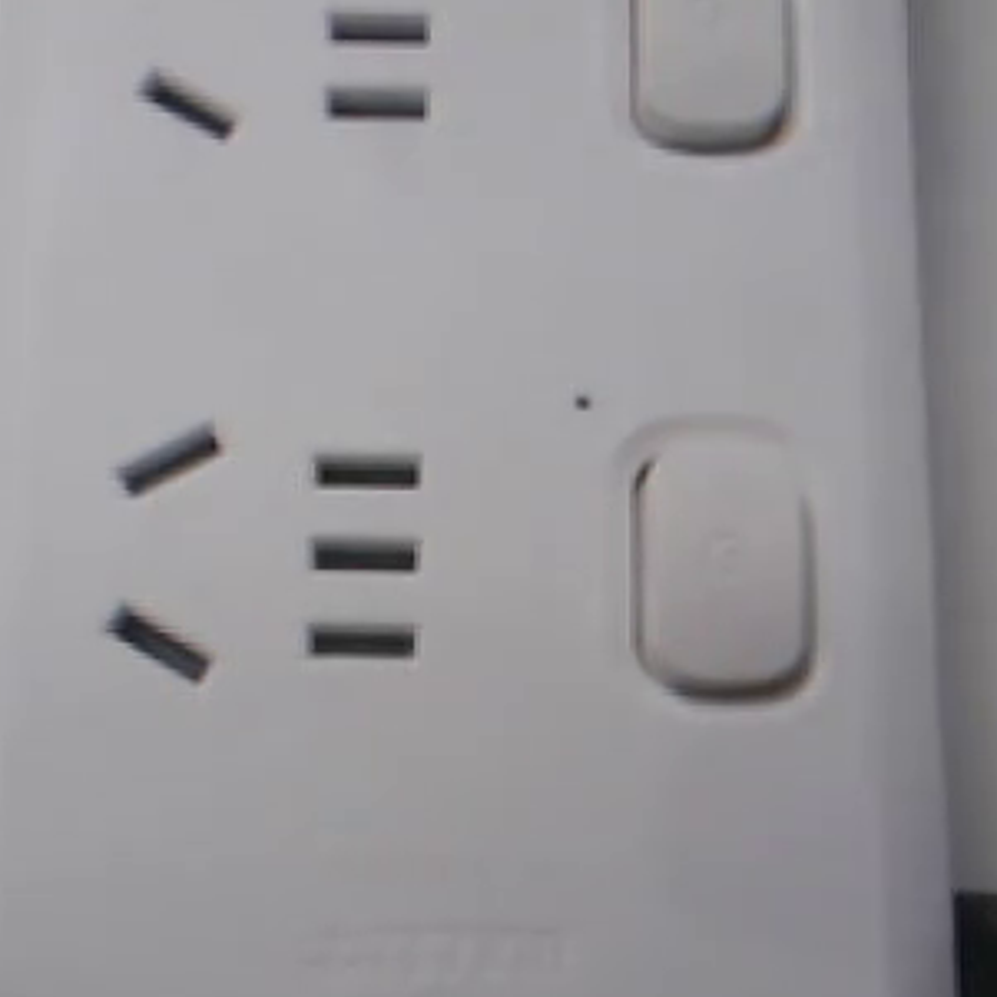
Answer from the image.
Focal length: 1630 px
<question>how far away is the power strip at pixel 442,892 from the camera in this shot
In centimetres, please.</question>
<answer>approx. 10.6 centimetres</answer>
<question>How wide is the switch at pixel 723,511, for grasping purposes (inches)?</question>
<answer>approx. 0.5 inches</answer>
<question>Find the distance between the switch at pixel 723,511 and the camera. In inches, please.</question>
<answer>approx. 4.5 inches</answer>
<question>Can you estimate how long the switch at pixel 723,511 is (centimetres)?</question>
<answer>approx. 1.9 centimetres</answer>
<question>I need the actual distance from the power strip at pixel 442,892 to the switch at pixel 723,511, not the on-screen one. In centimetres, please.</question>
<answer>approx. 3.3 centimetres</answer>
